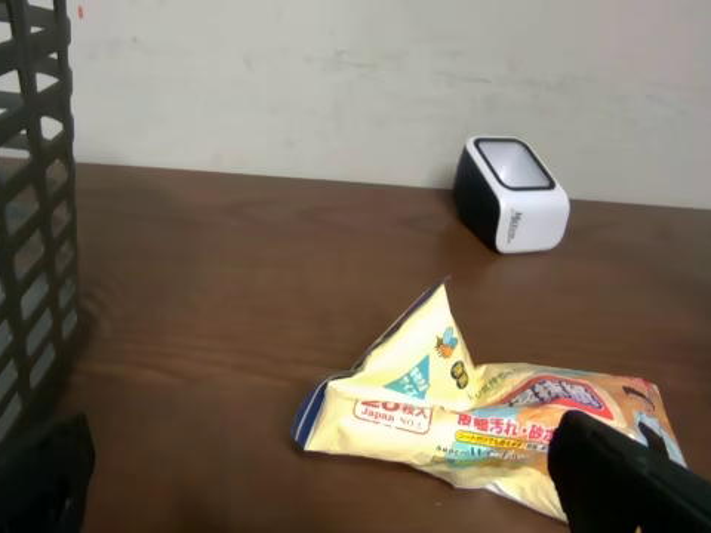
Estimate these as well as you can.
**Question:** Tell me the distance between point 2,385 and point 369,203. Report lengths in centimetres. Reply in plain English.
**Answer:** approx 43.4 centimetres

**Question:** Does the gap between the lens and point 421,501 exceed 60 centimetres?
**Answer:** Nope

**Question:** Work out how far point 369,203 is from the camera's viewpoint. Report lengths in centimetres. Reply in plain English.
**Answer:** Roughly 57.2 centimetres.

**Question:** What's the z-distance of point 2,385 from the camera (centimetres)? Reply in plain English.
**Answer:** Depth: 19.1 centimetres.

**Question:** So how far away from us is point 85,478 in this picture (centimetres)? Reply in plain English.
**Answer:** Roughly 9.5 centimetres from the viewpoint.

